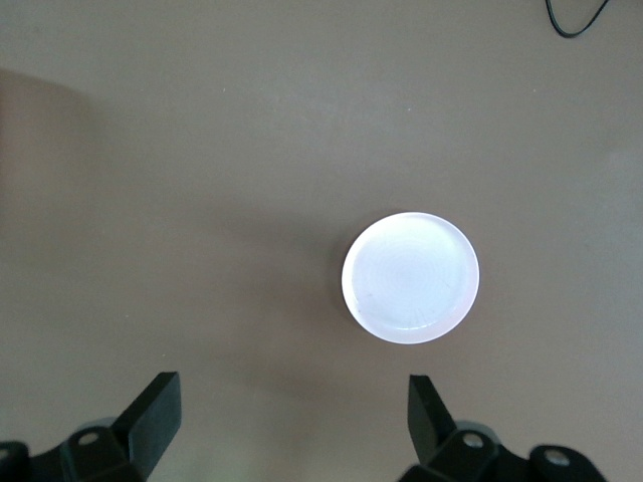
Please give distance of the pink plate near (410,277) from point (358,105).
Around 24.1 cm.
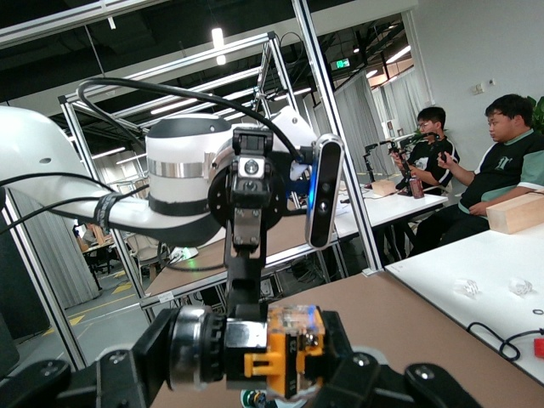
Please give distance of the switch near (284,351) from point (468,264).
Around 115.2 cm.
